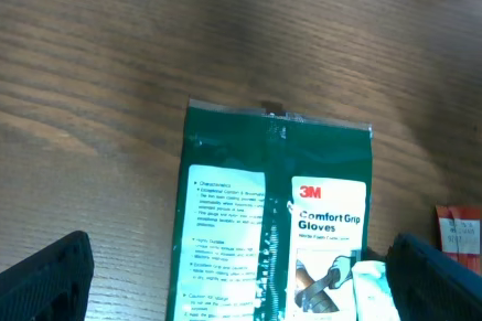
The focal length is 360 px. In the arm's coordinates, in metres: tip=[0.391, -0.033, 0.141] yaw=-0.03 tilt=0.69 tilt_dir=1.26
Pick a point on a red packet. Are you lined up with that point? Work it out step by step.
Red packet: pixel (459, 218)
Where the gripper would land if lowered vertically: (185, 222)
Error right in the image ≈ 0.207 m
Error up in the image ≈ 0.001 m
Image right, in the arm's axes = (cos(yaw), sin(yaw)) = (cos(-0.03), sin(-0.03)) = (1.000, -0.030)
Image up, in the arm's axes = (-sin(yaw), cos(yaw)) = (0.030, 1.000)
Move = error right × image right + error up × image up = 0.207 × (1.000, -0.030) + 0.001 × (0.030, 1.000) = (0.207, -0.005) m
Goal = tip + move = (0.391, -0.033) + (0.207, -0.005) = (0.598, -0.038) m
Distance to move = √(0.207² + (-0.005)²) = 0.207 m
Lined up (within 0.02 m)? 0.207 ≥ 0.02, so no
